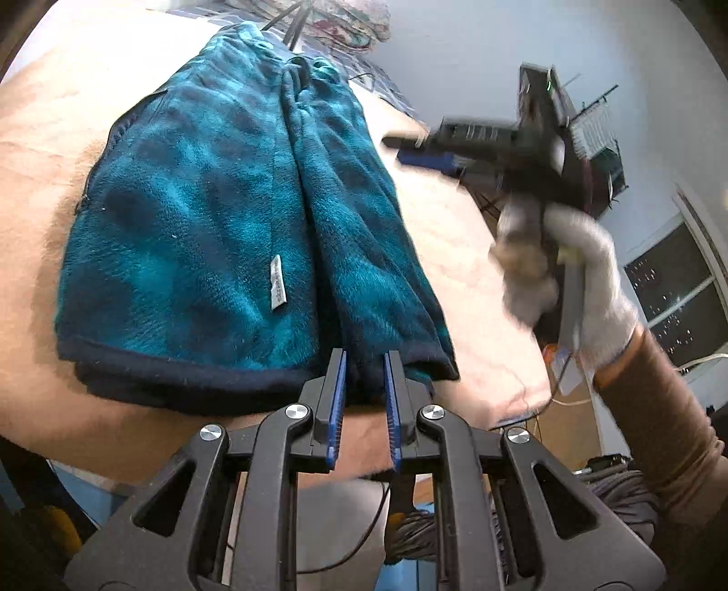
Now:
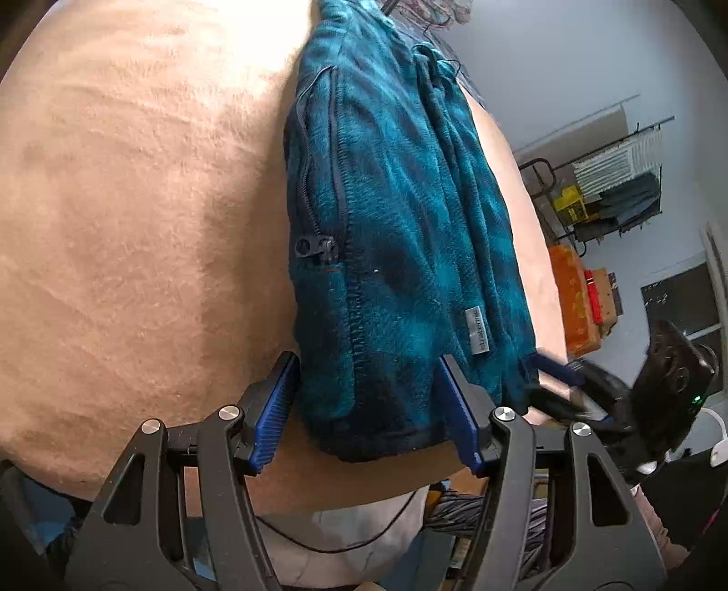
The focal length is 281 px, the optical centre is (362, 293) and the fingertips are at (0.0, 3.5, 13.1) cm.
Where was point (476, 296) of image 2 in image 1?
[283, 248]
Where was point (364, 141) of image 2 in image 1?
[156, 132]
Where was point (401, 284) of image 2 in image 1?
[131, 221]
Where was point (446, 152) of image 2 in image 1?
[291, 134]
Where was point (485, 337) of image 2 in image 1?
[282, 286]
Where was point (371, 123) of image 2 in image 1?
[177, 119]
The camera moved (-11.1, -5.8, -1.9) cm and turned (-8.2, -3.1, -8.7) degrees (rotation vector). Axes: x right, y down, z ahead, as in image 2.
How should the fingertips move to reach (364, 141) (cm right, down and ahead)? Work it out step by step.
Match in image 1: (156, 132)
Lens distortion: too large to triangulate
Depth ≈ 12.1 cm
Right of the camera ≈ 0.1 cm
Down from the camera ≈ -7.3 cm
From the fingertips = (right, down, depth) - fingertips = (0.1, -7.3, 12.1) - (0.0, 3.5, 13.1) = (0.1, -10.8, -1.0) cm
Would closing now pinch that exact spot? no
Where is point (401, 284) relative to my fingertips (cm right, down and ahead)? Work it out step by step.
Match in image 1: (131, 221)
Lens distortion: too large to triangulate
Depth ≈ 11.2 cm
Right of the camera = (x - centre x) * depth / focal length = (401 - 362) * 11.2 / 281 = 1.6 cm
Down from the camera = (y - centre y) * depth / focal length = (284 - 293) * 11.2 / 281 = -0.4 cm
From the fingertips = (right, down, depth) - fingertips = (1.6, -0.4, 11.2) - (0.0, 3.5, 13.1) = (1.6, -3.9, -1.9) cm
Would closing now pinch that exact spot? no
